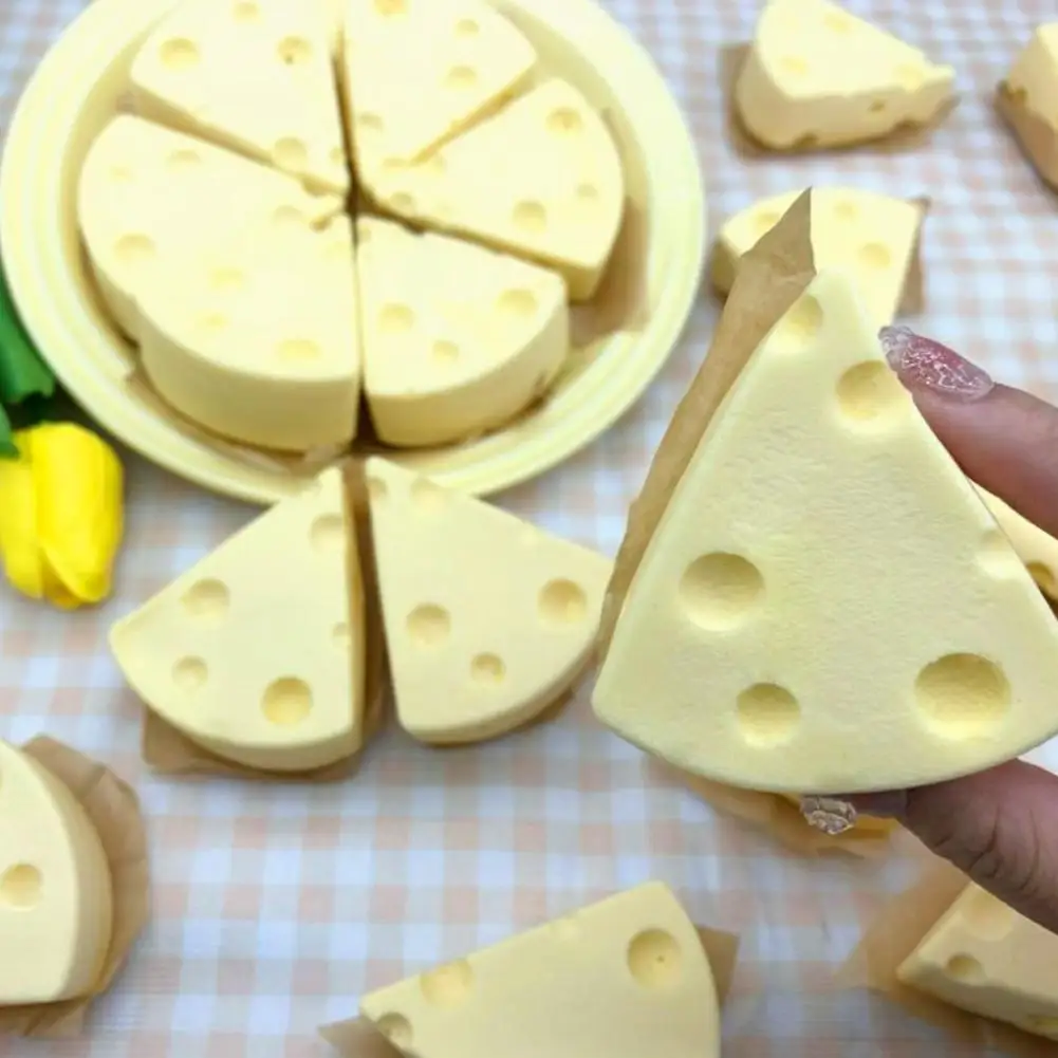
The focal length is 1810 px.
how wide the cheese wedge at (x=260, y=641) is, in m? Reply in plain English.
It measures about 0.080 m.

How far does the camera sit from the cheese wedge at (x=260, y=641), in m? Reply in plain English.
Estimated at 0.474 m.

